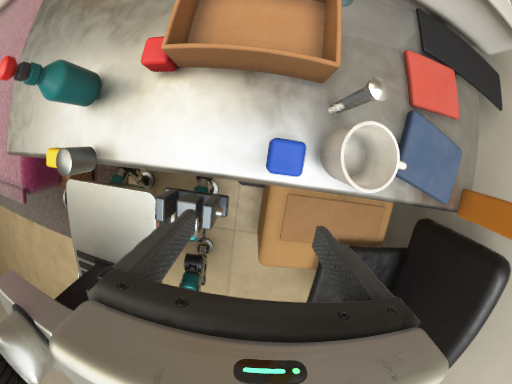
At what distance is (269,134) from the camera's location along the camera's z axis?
1.045 ft

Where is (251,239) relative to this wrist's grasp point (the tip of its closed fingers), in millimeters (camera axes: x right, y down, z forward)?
(-25, 234, 981)

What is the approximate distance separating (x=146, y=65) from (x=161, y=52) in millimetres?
33

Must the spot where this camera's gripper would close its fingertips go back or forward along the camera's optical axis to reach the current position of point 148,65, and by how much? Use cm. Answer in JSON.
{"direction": "forward", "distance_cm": 5.1}

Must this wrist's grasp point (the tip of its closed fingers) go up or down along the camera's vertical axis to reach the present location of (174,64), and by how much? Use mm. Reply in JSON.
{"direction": "up", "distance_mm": 240}

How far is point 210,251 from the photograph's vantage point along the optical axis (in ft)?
3.864

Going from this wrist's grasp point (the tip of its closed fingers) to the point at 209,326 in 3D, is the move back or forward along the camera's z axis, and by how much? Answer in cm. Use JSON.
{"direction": "back", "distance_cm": 15.0}

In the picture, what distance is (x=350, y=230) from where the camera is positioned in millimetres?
764

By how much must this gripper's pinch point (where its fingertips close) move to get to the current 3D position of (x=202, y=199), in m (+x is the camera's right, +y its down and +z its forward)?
(-0.081, -0.026, 0.110)

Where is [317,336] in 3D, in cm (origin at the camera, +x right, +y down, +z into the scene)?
(2.0, 4.6, 5.5)

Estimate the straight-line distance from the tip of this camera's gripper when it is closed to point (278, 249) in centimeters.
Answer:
61.9

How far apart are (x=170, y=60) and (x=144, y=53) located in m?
0.045

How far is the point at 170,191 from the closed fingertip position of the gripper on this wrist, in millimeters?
168

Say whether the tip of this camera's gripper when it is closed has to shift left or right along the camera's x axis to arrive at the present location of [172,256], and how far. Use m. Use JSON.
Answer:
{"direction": "left", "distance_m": 0.059}

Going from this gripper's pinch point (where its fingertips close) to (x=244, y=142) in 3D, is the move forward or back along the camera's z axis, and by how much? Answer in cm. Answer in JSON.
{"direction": "forward", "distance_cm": 11.6}

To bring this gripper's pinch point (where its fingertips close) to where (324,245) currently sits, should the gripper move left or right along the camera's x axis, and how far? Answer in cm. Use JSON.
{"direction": "right", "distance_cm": 6.0}

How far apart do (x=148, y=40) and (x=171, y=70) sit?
66 mm

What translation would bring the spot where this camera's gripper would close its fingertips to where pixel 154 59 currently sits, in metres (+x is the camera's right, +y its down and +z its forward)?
(-0.150, -0.234, 0.041)

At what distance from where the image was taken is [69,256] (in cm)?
123.2

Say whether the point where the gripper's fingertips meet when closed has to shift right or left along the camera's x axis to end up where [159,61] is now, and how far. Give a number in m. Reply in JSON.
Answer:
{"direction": "left", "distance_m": 0.142}
